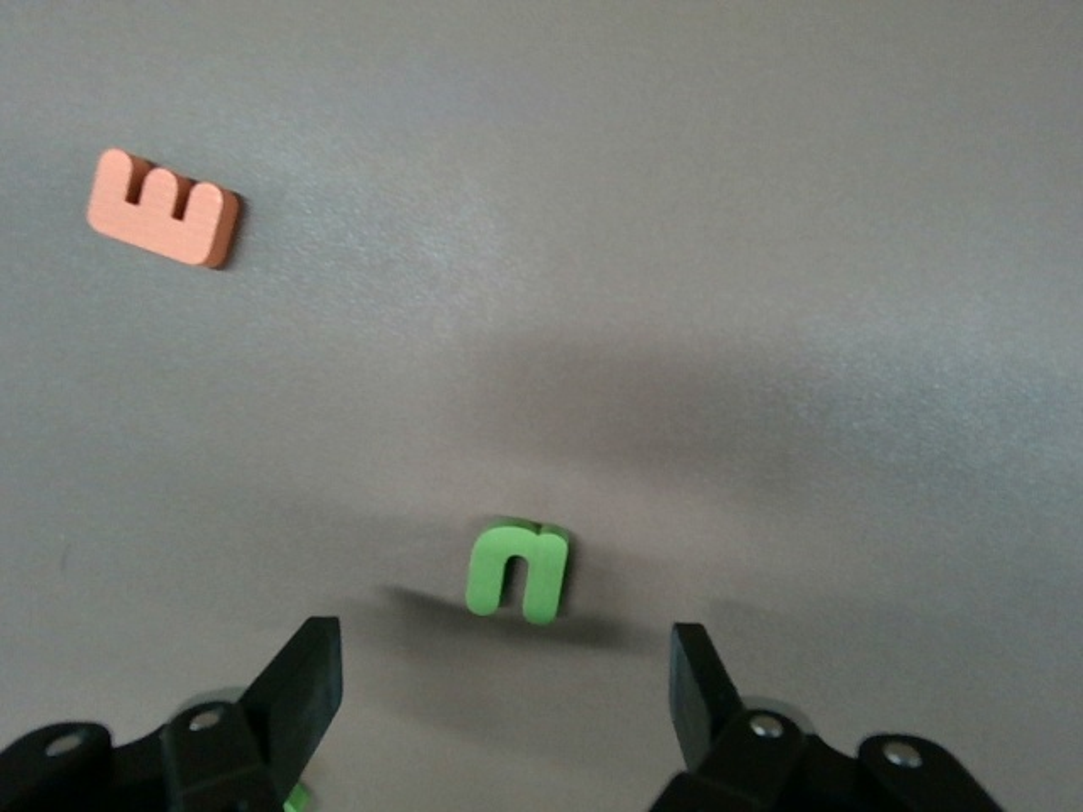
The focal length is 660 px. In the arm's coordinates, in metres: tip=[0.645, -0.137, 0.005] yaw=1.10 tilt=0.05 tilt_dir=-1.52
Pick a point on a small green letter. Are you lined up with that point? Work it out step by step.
Small green letter: pixel (545, 576)
Going straight down, the gripper lands at: (509, 643)
Gap right in the image ≈ 0.011 m
Gap up in the image ≈ 0.022 m
Image right, in the arm's axes = (cos(yaw), sin(yaw)) = (cos(1.10), sin(1.10)) = (0.454, 0.891)
Image up, in the arm's axes = (-sin(yaw), cos(yaw)) = (-0.891, 0.454)
Move = gap right × image right + gap up × image up = 0.011 × (0.454, 0.891) + 0.022 × (-0.891, 0.454) = (-0.015, 0.020) m
Target = tip + move = (0.645, -0.137) + (-0.015, 0.020) = (0.630, -0.117) m
Distance to move = √((-0.015)² + 0.020²) = 0.025 m
Lined up (within 0.02 m)? 0.025 ≥ 0.02, so no
